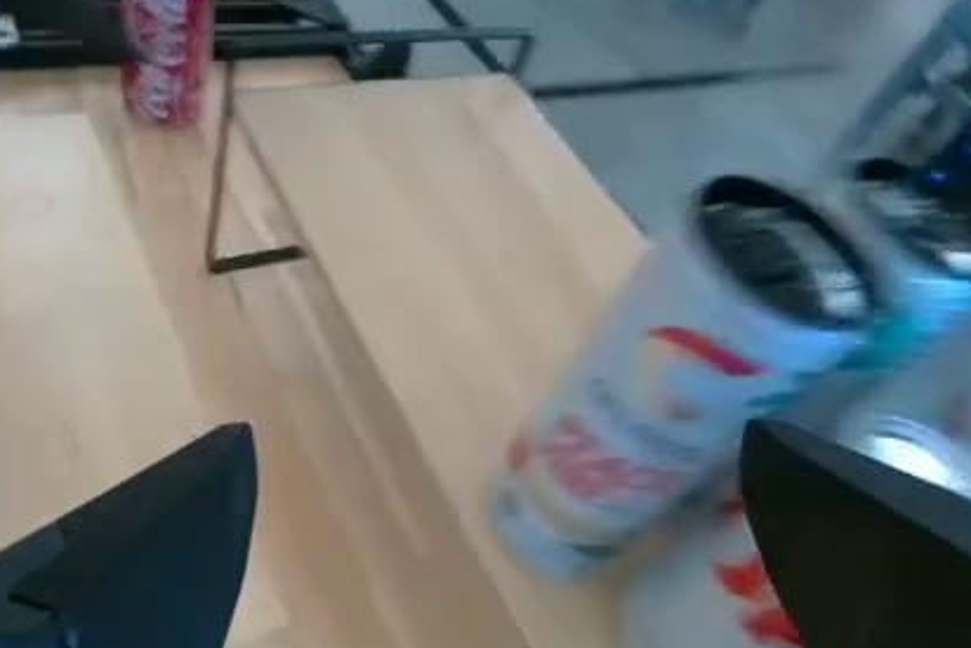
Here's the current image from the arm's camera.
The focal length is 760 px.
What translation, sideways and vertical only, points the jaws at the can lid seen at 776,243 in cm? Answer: right 9 / up 1
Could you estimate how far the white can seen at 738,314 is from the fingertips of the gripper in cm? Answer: 11
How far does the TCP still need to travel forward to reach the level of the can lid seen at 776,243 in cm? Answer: 11
